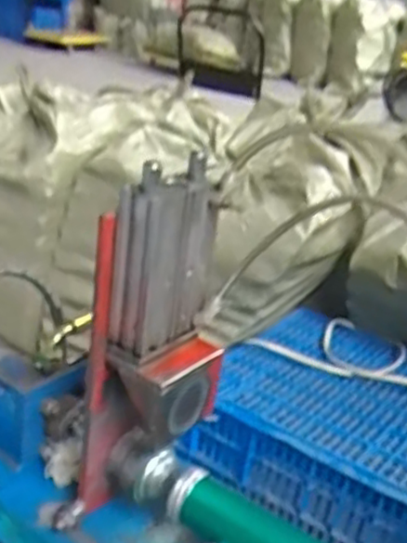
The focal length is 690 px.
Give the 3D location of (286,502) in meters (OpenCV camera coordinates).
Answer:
(0.135, 0.374, 1.099)

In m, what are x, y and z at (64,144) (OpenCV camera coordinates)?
(-0.248, -0.226, 1.241)

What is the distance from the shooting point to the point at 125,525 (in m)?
0.674

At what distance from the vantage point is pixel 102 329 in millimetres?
579

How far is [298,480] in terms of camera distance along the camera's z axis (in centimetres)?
108.1

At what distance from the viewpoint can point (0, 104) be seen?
150.6cm

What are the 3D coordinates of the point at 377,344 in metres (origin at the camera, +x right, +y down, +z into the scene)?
(0.337, 0.144, 1.363)

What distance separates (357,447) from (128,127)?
0.677m

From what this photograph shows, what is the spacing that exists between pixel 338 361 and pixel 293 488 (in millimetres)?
296

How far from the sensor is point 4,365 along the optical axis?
2.501 feet

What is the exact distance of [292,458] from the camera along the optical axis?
1.072m

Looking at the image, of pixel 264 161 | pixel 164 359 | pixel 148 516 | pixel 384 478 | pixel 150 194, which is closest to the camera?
pixel 150 194

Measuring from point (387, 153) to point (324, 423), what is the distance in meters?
0.579

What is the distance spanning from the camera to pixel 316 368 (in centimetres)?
127.0

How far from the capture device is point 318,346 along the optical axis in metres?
1.362

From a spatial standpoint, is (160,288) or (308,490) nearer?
(160,288)

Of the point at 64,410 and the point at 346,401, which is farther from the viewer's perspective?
the point at 346,401

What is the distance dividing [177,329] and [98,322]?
0.075m

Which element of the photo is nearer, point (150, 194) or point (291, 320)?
point (150, 194)

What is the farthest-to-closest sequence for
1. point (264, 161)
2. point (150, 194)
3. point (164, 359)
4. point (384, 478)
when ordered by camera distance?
point (264, 161) → point (384, 478) → point (164, 359) → point (150, 194)

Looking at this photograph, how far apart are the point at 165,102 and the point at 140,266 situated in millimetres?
1094

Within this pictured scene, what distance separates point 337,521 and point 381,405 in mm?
223

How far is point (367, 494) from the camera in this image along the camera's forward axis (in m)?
1.025
